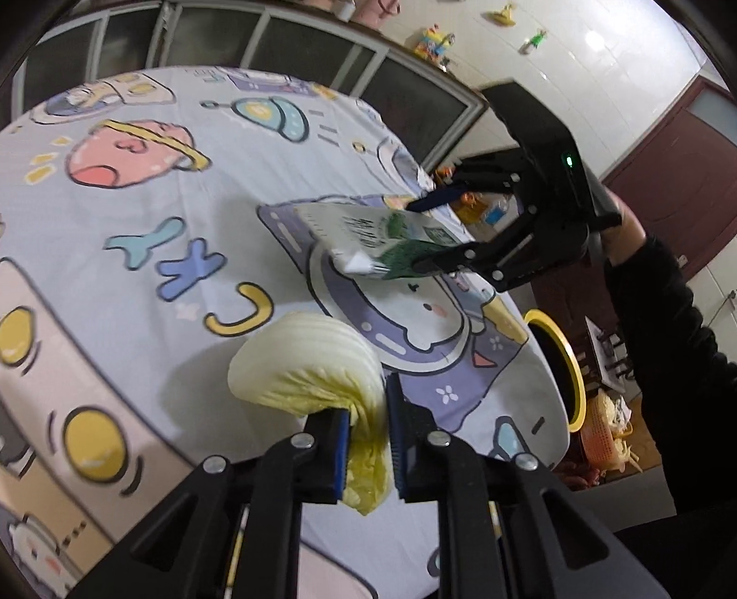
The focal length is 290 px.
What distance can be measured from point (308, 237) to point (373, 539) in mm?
240

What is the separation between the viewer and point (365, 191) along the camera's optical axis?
34.2cm

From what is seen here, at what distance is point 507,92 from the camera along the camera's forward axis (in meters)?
0.127

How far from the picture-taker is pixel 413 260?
0.735ft

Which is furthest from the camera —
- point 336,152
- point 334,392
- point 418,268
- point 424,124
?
point 424,124

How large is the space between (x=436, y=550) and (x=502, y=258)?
0.212 m

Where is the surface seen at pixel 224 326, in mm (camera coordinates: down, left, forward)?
(16, 91, 165)

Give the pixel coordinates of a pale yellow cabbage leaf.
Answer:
(312, 366)

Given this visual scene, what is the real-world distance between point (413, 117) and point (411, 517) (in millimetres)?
1375

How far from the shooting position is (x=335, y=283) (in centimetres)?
23.6

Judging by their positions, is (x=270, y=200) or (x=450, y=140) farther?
(x=450, y=140)

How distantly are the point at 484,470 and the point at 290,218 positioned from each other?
0.804 ft

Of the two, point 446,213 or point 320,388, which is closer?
point 320,388

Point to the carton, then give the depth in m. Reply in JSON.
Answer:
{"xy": [377, 231], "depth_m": 0.209}

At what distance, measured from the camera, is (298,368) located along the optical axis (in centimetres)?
10.2

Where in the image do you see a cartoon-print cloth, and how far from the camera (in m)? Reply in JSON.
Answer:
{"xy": [135, 231], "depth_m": 0.159}

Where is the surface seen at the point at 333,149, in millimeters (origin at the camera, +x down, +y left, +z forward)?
(-214, 50, 368)

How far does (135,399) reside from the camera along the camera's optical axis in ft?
0.368

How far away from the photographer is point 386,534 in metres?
0.133

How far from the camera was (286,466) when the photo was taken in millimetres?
62
